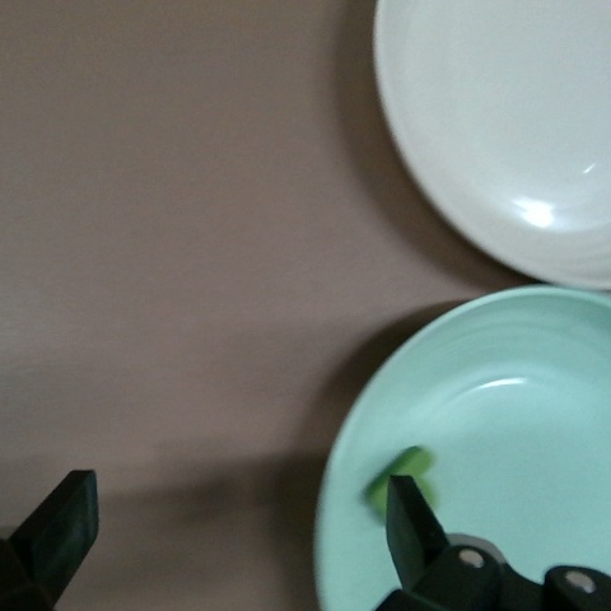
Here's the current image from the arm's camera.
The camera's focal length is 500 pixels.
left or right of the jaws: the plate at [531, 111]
Hmm, right.
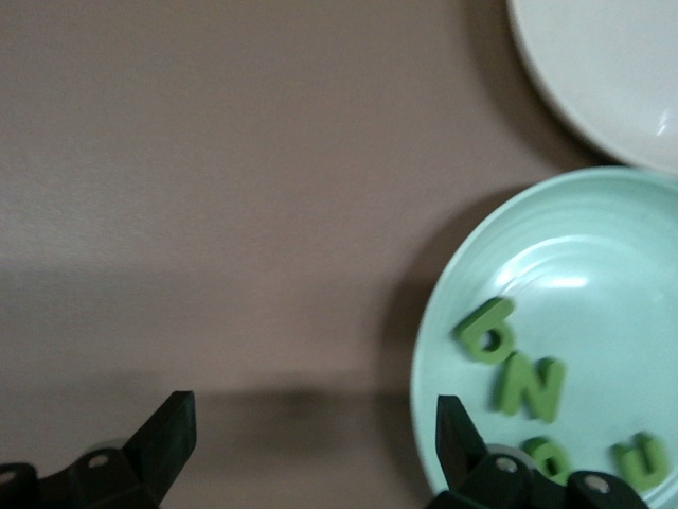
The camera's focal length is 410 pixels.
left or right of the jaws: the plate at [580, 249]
Hmm, right.
